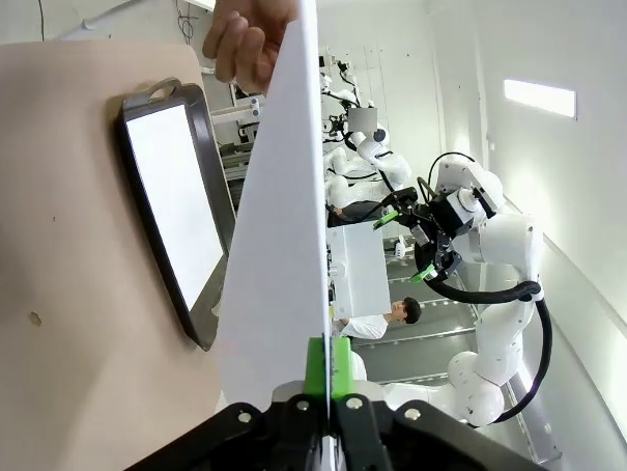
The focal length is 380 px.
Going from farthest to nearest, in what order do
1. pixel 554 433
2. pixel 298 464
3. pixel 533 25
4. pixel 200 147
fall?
pixel 554 433 → pixel 533 25 → pixel 200 147 → pixel 298 464

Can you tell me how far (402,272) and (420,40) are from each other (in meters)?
3.430

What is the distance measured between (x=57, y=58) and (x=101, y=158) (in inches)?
5.13

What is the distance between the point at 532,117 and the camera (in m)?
2.516

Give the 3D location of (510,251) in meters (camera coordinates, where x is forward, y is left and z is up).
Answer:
(0.607, -0.353, -0.028)

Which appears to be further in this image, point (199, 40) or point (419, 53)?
point (419, 53)

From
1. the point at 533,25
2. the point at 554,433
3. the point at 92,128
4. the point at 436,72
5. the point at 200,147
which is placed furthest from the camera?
the point at 436,72

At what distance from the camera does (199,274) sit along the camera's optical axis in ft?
1.992

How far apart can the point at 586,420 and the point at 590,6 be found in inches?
111.83

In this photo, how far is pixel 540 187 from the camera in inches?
102.96

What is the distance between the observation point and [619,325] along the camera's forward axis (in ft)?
5.508

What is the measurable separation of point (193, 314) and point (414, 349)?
4.087 meters

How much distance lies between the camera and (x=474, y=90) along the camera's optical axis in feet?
11.575

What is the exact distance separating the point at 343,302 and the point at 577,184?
70.68 inches

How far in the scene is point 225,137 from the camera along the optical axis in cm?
333.3

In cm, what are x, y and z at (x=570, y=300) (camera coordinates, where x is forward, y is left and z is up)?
(232.6, -193.9, -48.1)

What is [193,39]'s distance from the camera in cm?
270.5

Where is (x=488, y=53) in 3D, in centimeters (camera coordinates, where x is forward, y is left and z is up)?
(295.9, -163.7, 171.8)

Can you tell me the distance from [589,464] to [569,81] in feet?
9.193

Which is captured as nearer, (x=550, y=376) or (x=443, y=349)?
(x=550, y=376)

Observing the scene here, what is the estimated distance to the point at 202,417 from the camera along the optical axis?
1.756 feet

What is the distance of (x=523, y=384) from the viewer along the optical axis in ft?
10.480

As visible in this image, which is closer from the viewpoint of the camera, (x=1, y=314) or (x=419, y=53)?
(x=1, y=314)
